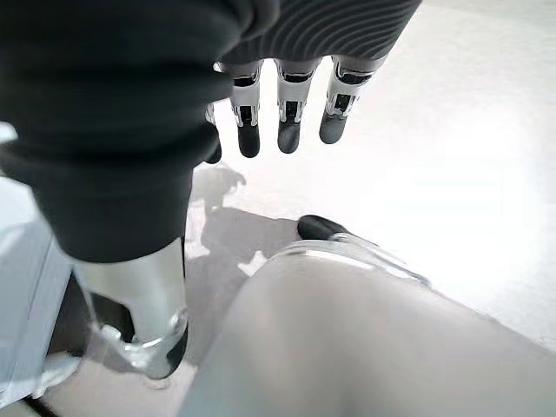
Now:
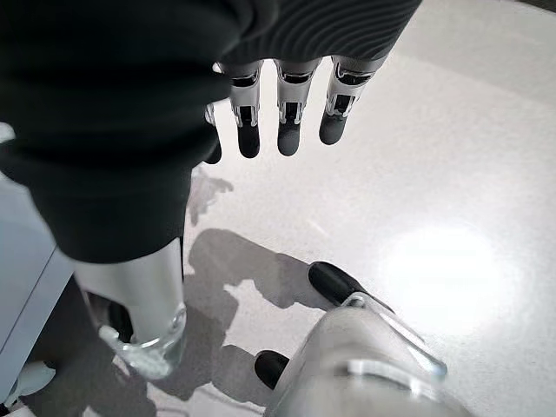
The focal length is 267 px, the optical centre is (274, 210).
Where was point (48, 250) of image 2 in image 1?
[48, 242]
